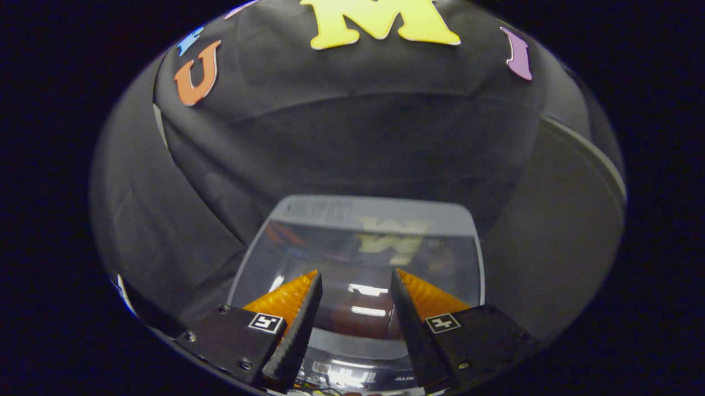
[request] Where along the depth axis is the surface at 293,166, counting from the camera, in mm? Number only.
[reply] 568
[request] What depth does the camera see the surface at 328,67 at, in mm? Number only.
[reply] 309
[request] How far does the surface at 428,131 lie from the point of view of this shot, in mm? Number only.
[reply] 403
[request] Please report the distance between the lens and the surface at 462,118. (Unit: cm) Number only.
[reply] 35
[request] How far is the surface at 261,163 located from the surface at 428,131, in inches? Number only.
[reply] 21
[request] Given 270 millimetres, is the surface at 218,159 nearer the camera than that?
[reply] No
